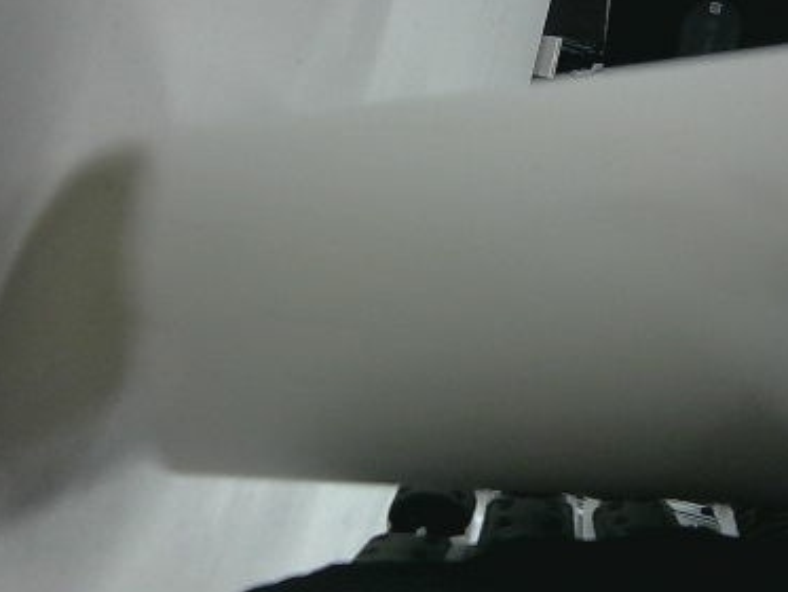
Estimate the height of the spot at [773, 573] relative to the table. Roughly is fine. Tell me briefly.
The spot at [773, 573] is 99 millimetres above the table.
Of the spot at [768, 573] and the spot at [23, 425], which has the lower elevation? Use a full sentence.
Of the spot at [768, 573] and the spot at [23, 425], the spot at [23, 425] is lower.
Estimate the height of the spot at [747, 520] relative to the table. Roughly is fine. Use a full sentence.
Measured up from the table, the spot at [747, 520] is at 97 millimetres.
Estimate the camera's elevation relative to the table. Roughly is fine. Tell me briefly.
The lens's height over the table is 79 millimetres.
